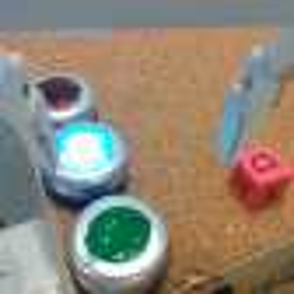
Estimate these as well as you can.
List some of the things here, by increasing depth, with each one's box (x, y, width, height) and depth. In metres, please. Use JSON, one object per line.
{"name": "green button light", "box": [84, 206, 66, 56], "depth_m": 0.236}
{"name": "red letter cube", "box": [228, 144, 66, 66], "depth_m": 0.280}
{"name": "glowing blue button light", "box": [56, 126, 56, 46], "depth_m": 0.281}

